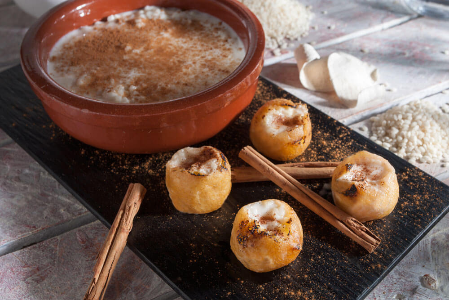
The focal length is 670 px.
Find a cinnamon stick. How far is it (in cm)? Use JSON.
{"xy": [312, 200], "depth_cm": 33.7}
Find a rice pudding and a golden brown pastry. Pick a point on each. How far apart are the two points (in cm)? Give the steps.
Rice pudding: at (145, 56), depth ≈ 38.8 cm
Golden brown pastry: at (365, 186), depth ≈ 32.1 cm
Gap in the image plane ≈ 13.5 cm
Depth gap = 38.8 − 32.1 = 6.7 cm
Total distance = √(gap in the image plane² + depth gap²) = √(13.5² + 6.7²) = 15.1 cm
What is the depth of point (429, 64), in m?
0.477
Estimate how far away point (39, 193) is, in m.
0.370
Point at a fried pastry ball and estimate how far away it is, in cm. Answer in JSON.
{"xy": [266, 235], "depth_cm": 30.2}
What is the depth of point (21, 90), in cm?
42.5
